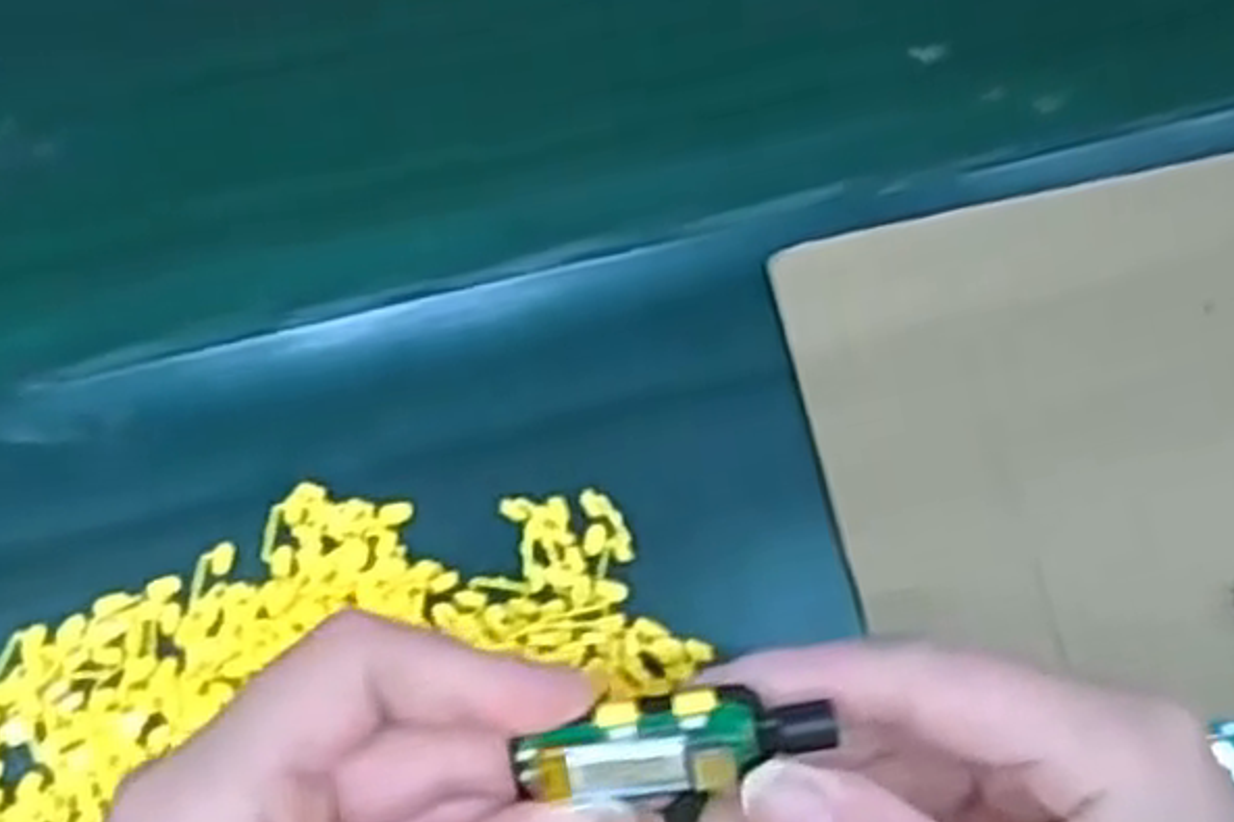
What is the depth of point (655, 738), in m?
0.246
